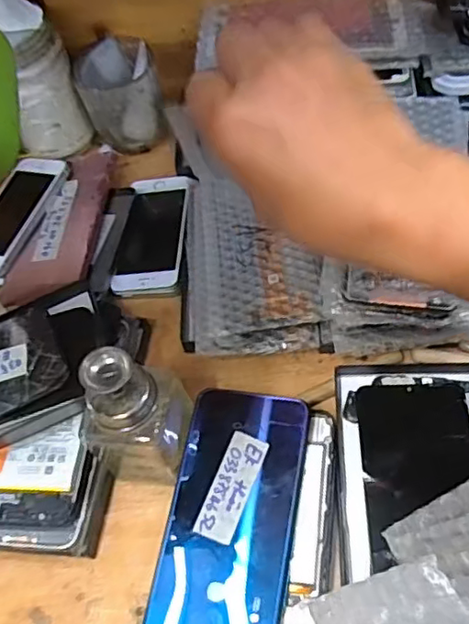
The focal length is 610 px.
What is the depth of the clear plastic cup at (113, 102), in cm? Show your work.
Endpoints: (118, 37), (119, 152)
Physical size ≈ 10.3 cm
Size in pixels = √((119 - 118)² + (152 - 37)²) = 115 px
Distance = focal length × physical size / size in pixels = 610 × 10.3 / 115 = 54.6 cm
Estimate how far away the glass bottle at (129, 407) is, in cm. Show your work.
Endpoints: (121, 349), (121, 480)
Physical size ≈ 7.9 cm
Size in pixels = 480 - 349 = 131 px
Distance = focal length × physical size / size in pixels = 610 × 7.9 / 131 = 36.8 cm
